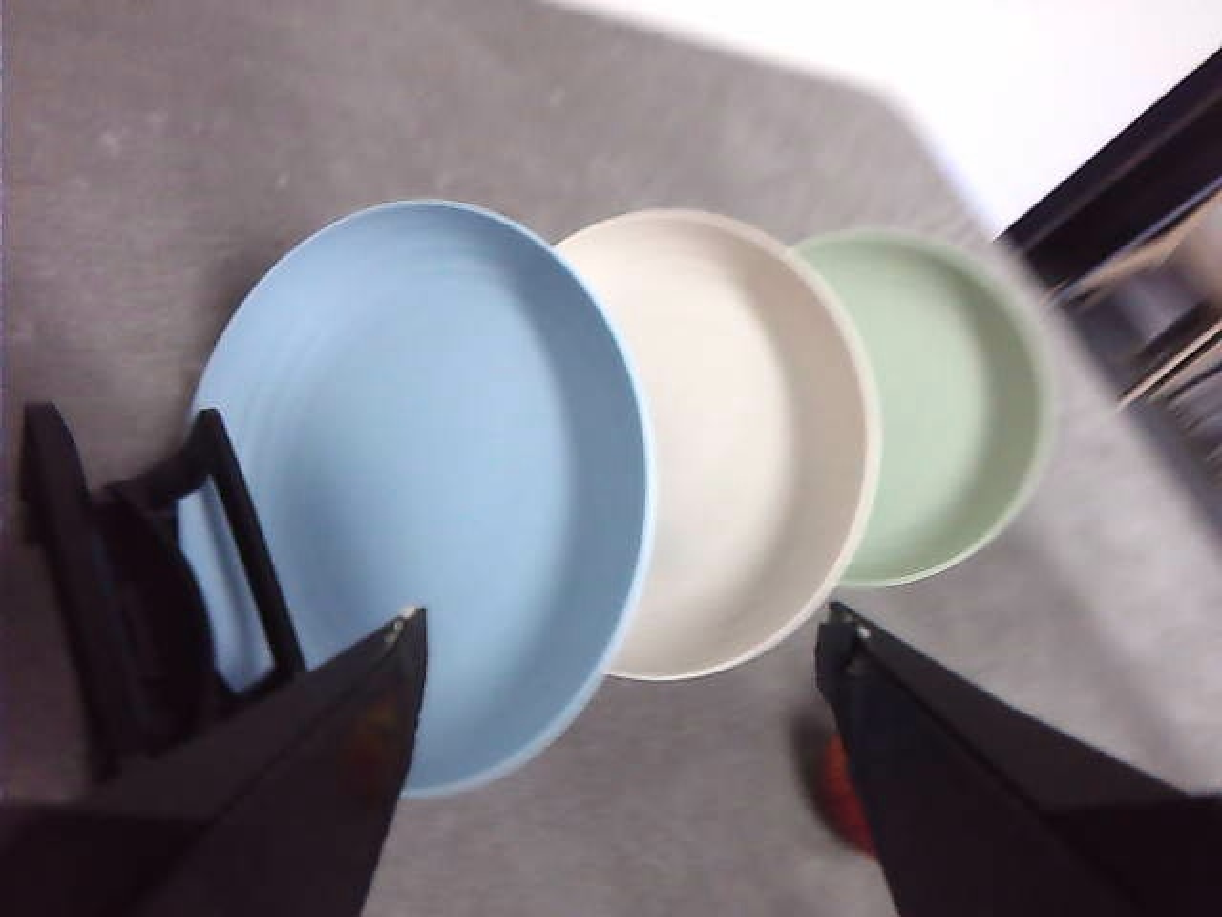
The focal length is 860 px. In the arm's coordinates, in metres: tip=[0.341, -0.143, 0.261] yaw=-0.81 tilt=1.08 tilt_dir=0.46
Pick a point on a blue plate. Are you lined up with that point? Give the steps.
Blue plate: pixel (430, 480)
Where the gripper would land if lowered straight down: (288, 915)
Gap right in the image ≈ 0.003 m
Gap up in the image ≈ 0.127 m
Image right, in the arm's axes = (cos(yaw), sin(yaw)) = (cos(-0.81), sin(-0.81)) = (0.689, -0.724)
Image up, in the arm's axes = (-sin(yaw), cos(yaw)) = (0.724, 0.689)
Move = gap right × image right + gap up × image up = 0.003 × (0.689, -0.724) + 0.127 × (0.724, 0.689) = (0.094, 0.085) m
Target = tip + move = (0.341, -0.143) + (0.094, 0.085) = (0.435, -0.058) m
Distance to move = √(0.094² + 0.085²) = 0.127 m
Lined up (within 0.02 m)? 0.127 ≥ 0.02, so no
